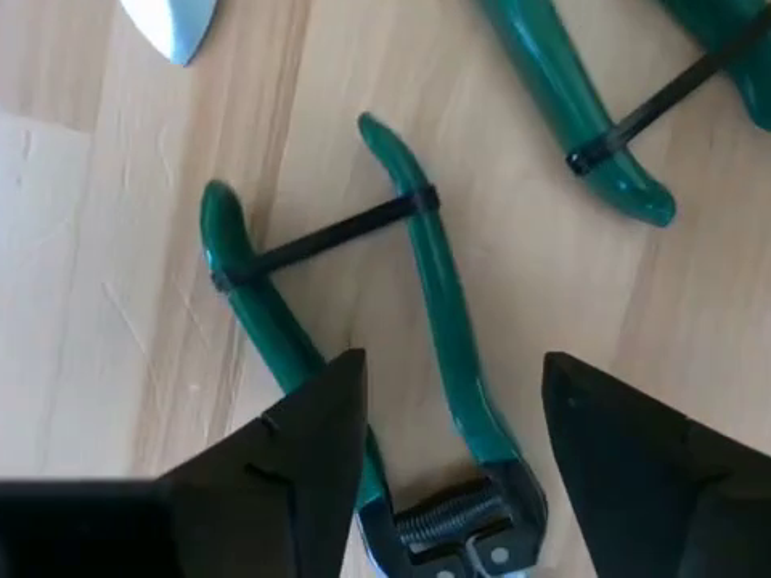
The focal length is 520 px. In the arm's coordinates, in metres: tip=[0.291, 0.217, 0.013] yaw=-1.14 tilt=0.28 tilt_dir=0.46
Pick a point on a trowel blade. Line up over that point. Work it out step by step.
Trowel blade: pixel (169, 26)
Where the gripper would land: (456, 357)
Error right in the image ≈ -0.068 m
Error up in the image ≈ 0.077 m
Image right, in the arm's axes = (cos(yaw), sin(yaw)) = (cos(-1.14), sin(-1.14)) = (0.418, -0.909)
Image up, in the arm's axes = (-sin(yaw), cos(yaw)) = (0.909, 0.418)
Move = error right * image right + error up * image up = -0.068 * (0.418, -0.909) + 0.077 * (0.909, 0.418) = (0.042, 0.094) m
New position = tip + move = (0.291, 0.217) + (0.042, 0.094) = (0.333, 0.311) m
Length of the move = sqrt(0.042^2 + 0.094^2) = 0.103 m
Lined up before moving (within 0.02 m)? 0.103 >= 0.02, so no
